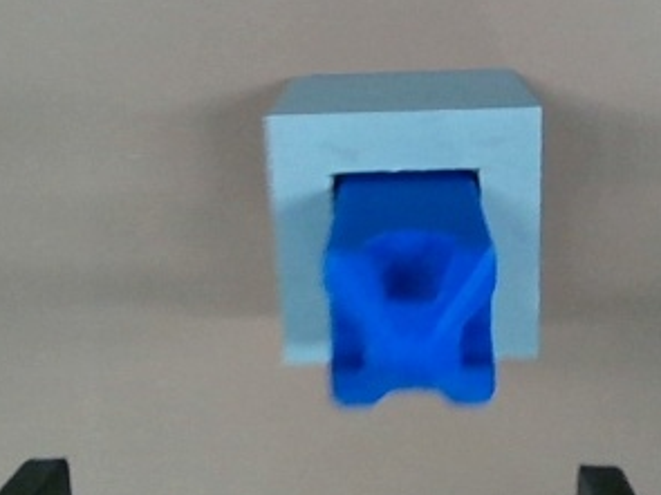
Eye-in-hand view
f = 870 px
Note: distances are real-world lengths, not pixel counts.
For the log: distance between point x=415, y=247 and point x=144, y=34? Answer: The segment joining point x=415, y=247 and point x=144, y=34 has a length of 17.4 cm.
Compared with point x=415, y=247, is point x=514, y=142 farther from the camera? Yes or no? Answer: yes
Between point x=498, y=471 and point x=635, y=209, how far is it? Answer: Point x=635, y=209 and point x=498, y=471 are 14.1 cm apart.
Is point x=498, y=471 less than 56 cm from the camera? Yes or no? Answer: yes
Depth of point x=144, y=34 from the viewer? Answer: From the viewpoint of this photo, point x=144, y=34 is 35.2 cm away.
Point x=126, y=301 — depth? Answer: Point x=126, y=301 has a depth from the camera of 39.5 cm.
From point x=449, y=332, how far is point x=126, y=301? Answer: Taking depth into account, point x=449, y=332 and point x=126, y=301 are 20.7 cm apart.
